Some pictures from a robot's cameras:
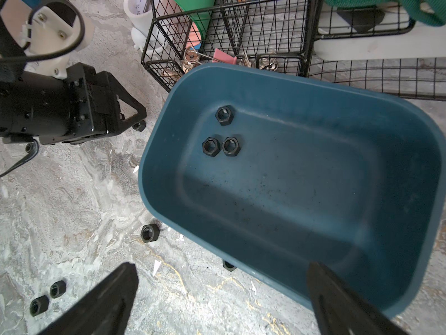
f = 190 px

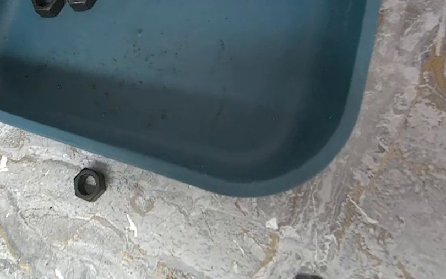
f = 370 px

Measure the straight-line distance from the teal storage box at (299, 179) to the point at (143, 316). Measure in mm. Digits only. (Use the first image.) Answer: 248
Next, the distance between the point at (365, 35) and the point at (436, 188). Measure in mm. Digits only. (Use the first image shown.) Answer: 116
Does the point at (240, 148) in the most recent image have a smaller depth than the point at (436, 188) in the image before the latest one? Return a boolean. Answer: false
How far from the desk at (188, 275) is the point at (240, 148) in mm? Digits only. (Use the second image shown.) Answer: 75
